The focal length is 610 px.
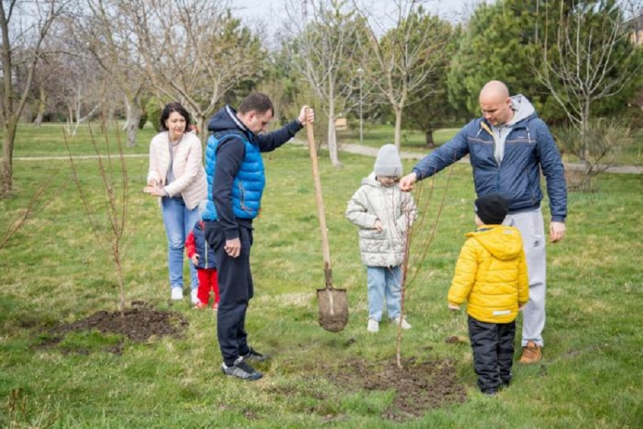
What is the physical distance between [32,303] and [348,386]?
12.3 feet

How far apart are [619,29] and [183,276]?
14073 mm

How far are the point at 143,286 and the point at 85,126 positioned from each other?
170 ft

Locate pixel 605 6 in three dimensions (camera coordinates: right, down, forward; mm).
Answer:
(7633, -5590, 16422)

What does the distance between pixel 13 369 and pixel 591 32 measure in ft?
49.0

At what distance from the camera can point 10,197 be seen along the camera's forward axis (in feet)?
44.3

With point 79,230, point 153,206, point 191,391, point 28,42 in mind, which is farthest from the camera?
point 28,42

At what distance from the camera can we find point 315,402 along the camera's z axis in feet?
13.0

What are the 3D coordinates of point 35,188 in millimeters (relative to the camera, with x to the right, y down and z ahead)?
(-6987, -628, 14914)

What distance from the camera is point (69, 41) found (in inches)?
631

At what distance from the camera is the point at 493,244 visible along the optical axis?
398 cm

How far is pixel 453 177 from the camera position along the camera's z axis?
704 inches

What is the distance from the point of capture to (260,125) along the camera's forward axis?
14.3ft

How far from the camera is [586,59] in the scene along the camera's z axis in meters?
15.9

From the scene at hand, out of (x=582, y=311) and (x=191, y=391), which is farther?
(x=582, y=311)

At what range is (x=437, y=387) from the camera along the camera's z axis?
4180 millimetres

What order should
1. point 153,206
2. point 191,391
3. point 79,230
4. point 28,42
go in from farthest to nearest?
point 28,42 > point 153,206 > point 79,230 > point 191,391

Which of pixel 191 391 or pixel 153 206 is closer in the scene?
pixel 191 391

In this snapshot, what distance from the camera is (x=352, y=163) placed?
76.9 ft

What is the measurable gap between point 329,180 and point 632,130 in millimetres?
8042

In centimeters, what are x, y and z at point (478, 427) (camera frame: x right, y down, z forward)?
(90, 123, 351)

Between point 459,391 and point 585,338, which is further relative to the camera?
point 585,338

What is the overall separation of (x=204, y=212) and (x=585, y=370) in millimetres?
2901
